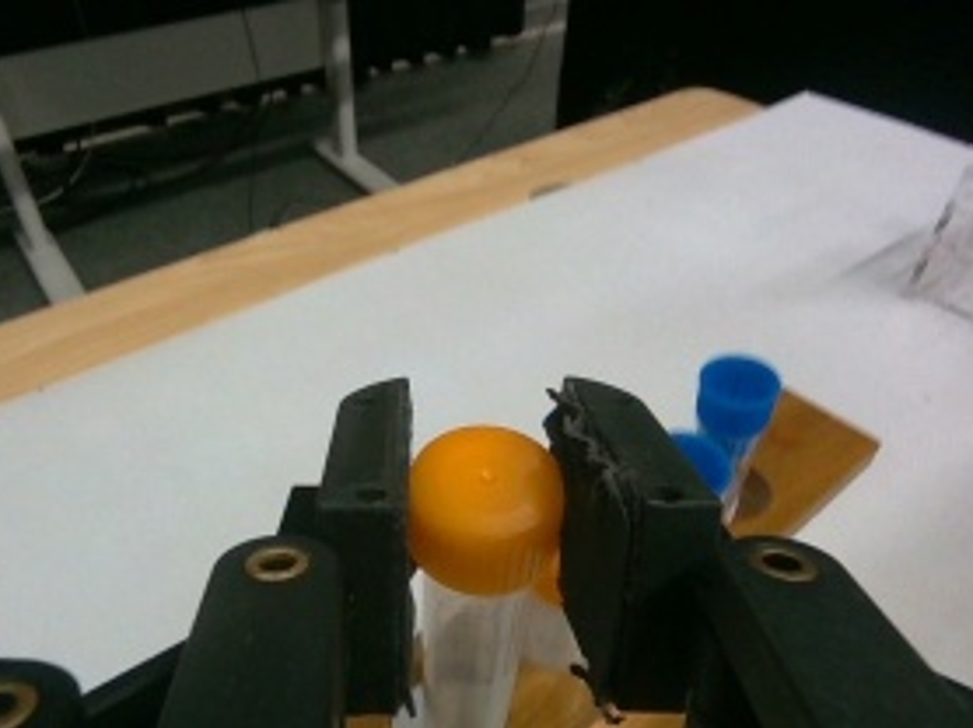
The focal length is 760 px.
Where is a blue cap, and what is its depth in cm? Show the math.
Location: (740, 390)
Edges: (738, 355), (738, 439)
Span in the image = 439 - 355 = 84 px
Actual span: about 1.9 cm
Distance from the camera = focal length * actual span / span in the image = 760 * 1.9 / 84 = 17.2 cm
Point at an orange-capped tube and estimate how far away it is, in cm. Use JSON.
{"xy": [481, 481], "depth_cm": 8.8}
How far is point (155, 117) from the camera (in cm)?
202.7
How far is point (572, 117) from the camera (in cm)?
154.8
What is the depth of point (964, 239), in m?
0.363
